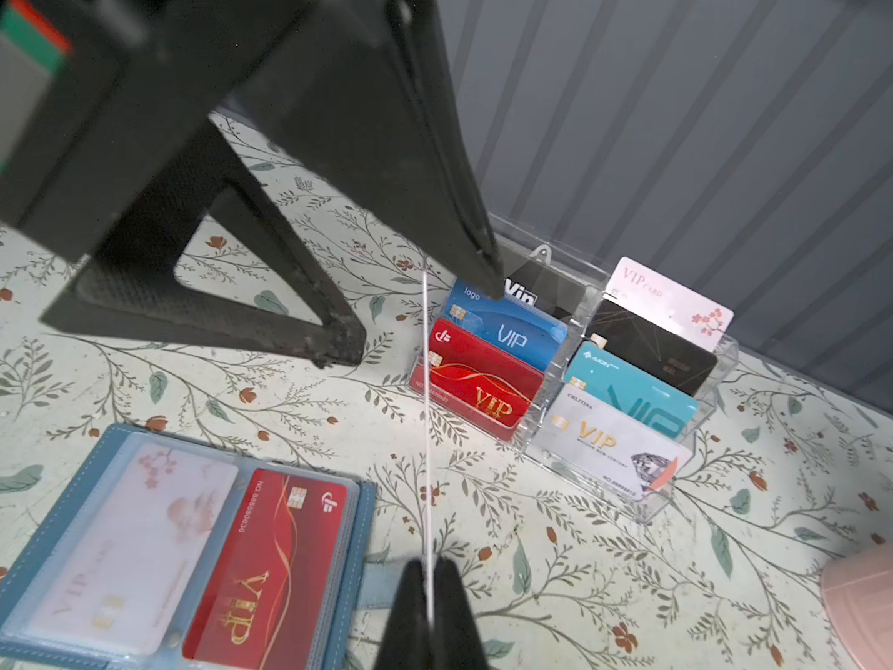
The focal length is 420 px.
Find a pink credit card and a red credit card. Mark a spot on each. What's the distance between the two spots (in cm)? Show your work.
Pink credit card: at (685, 313), depth ≈ 30.3 cm
Red credit card: at (252, 628), depth ≈ 19.6 cm
Offset in the image plane ≈ 30.3 cm
Depth offset = 30.3 - 19.6 = 10.7 cm
Total distance = √(offset in the image plane² + depth offset²) = √(30.3² + 10.7²) = 32.1 cm
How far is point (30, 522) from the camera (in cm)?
21.0
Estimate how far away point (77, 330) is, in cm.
8.7
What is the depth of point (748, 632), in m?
0.272
